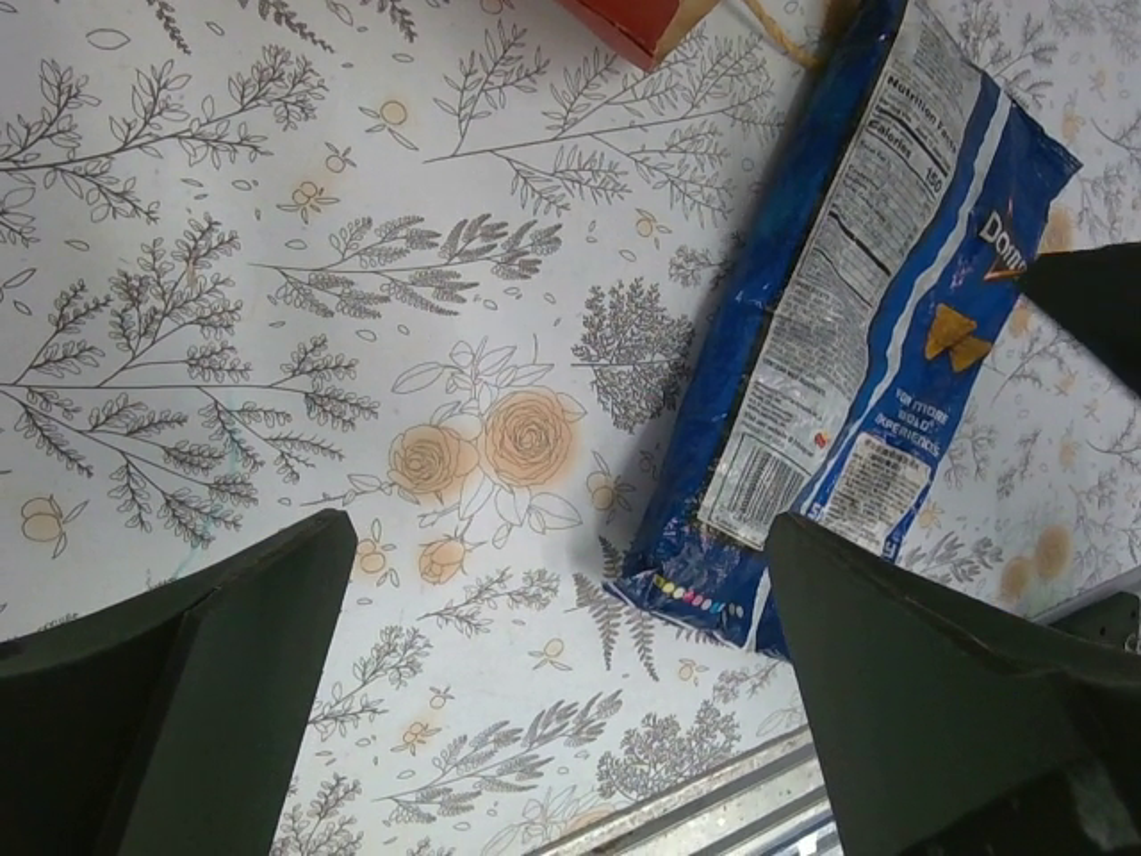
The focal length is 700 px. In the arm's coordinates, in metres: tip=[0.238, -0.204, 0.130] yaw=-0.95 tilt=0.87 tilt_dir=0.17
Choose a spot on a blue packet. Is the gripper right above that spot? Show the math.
Blue packet: pixel (869, 298)
Going straight down, the gripper lands at: (412, 453)
Offset right in the picture: about 0.201 m
Offset up in the picture: about 0.063 m
Picture right, in the arm's axes = (cos(yaw), sin(yaw)) = (cos(-0.95), sin(-0.95)) = (0.582, -0.813)
Picture up, in the arm's axes = (-sin(yaw), cos(yaw)) = (0.813, 0.582)
Move = offset right * picture right + offset up * picture up = 0.201 * (0.582, -0.813) + 0.063 * (0.813, 0.582) = (0.168, -0.127) m
New position = tip + move = (0.238, -0.204) + (0.168, -0.127) = (0.406, -0.331) m
Length of the move = sqrt(0.168^2 + (-0.127)^2) = 0.211 m
Lined up (within 0.02 m)? 0.211 >= 0.02, so no
